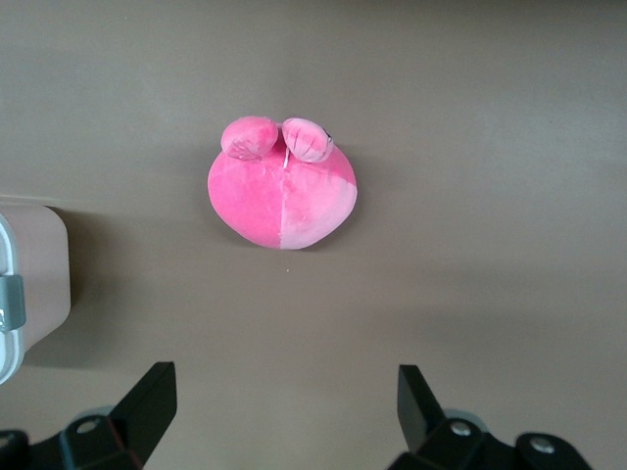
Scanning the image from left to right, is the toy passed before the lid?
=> no
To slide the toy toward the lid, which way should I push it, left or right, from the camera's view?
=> left
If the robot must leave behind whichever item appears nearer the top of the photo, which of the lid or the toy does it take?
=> the lid
